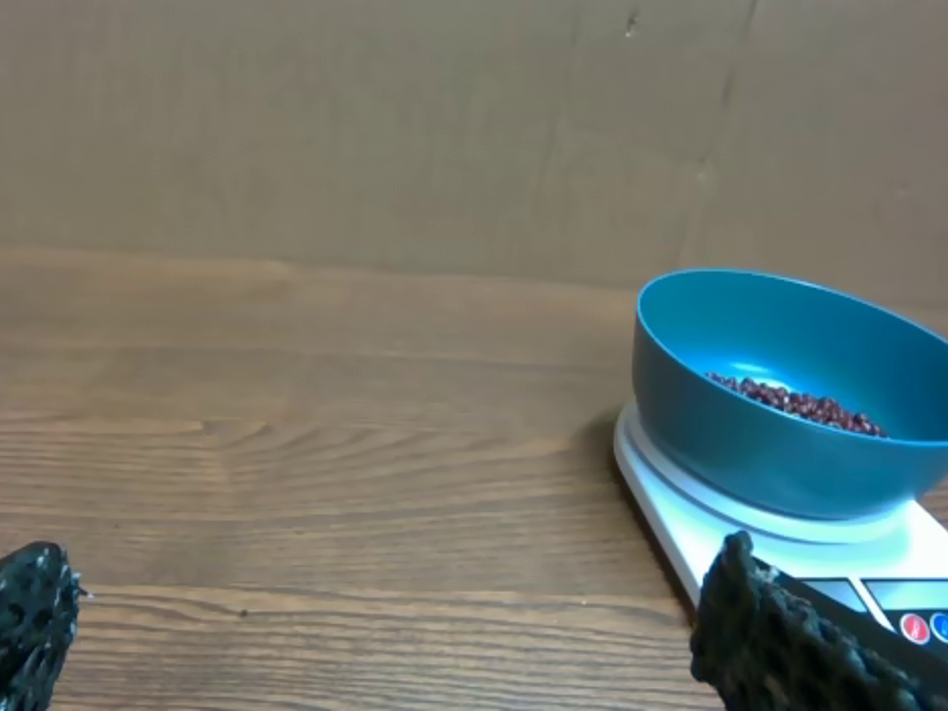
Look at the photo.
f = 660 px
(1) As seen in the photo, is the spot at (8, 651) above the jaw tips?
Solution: No.
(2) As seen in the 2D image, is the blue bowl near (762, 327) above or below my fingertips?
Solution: In the 2D image, the blue bowl near (762, 327) is above the fingertips.
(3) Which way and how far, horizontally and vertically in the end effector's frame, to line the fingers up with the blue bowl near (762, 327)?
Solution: The alignment correction needed for the blue bowl near (762, 327) in the end effector's frame is 22.6 centimeters right and 9.4 centimeters down.
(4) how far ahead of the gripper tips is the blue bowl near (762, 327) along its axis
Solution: 30.0 centimeters along the approach axis.
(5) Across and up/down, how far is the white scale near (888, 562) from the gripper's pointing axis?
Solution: It's 23.6 centimeters right and 15.7 centimeters down in the gripper's frame.
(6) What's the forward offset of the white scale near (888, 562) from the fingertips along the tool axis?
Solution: Close to 16.6 centimeters.
